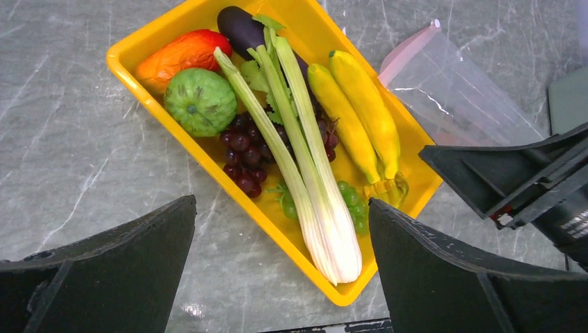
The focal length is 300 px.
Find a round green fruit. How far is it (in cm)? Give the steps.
Position in the image: (200, 100)
Edges: (175, 75), (226, 126)
Size in pixels = √((226 - 175)² + (126 - 75)²) = 72 px
Real size ≈ 7.0 cm
Distance from the camera = focal length × real size / size in pixels = 300 × 7.0 / 72 = 29.2 cm
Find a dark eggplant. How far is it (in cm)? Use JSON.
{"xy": [243, 28], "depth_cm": 35.4}
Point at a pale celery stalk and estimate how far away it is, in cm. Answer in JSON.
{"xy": [306, 174], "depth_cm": 32.1}
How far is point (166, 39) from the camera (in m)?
0.33
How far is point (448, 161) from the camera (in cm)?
26.8
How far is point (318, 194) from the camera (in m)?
0.32
